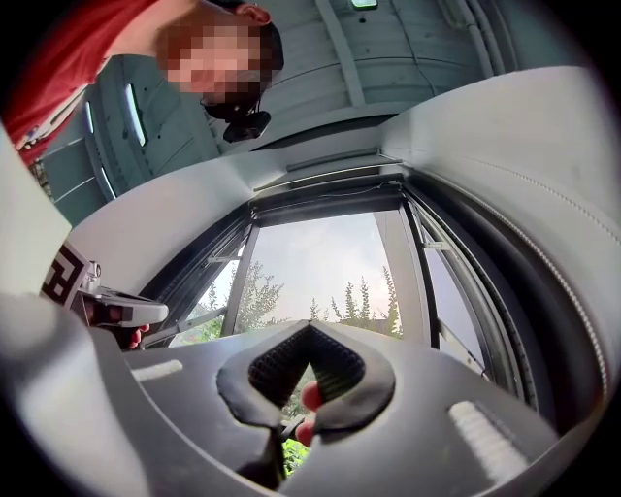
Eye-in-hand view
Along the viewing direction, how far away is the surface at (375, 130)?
That's 0.873 m.
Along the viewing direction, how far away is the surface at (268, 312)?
That's 0.487 m.
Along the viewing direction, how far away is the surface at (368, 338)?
That's 0.077 m.
